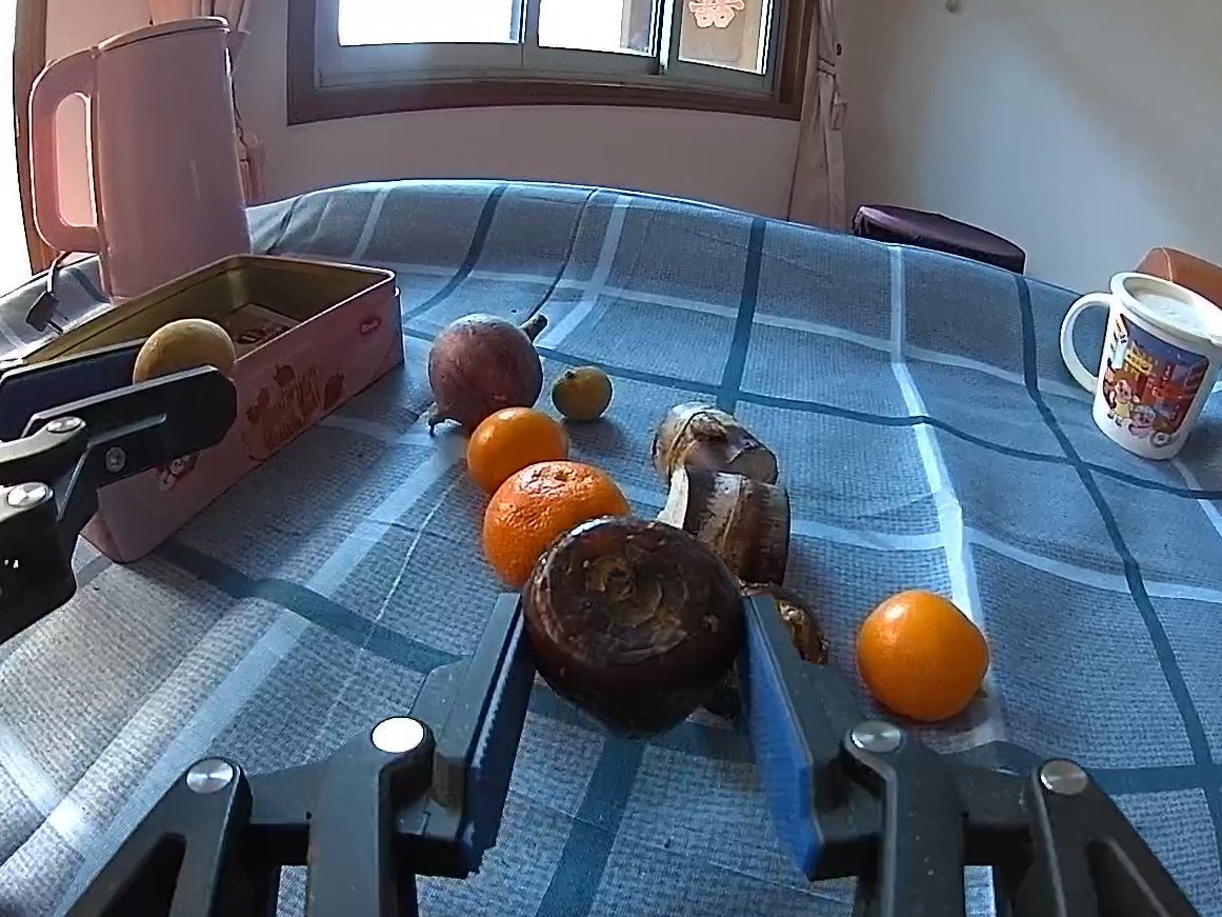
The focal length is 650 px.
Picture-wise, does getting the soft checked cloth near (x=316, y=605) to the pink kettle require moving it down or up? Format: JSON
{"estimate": "up"}
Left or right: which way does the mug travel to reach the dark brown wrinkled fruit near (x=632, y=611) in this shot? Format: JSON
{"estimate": "left"}
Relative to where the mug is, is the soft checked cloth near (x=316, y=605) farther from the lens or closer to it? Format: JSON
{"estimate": "closer"}
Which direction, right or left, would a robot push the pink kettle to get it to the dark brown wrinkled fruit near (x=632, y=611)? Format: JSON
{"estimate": "right"}
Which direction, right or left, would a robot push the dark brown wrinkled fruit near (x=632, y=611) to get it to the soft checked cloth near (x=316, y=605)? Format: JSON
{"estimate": "left"}
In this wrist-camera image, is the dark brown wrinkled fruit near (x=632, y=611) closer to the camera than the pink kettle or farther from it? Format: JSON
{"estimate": "closer"}
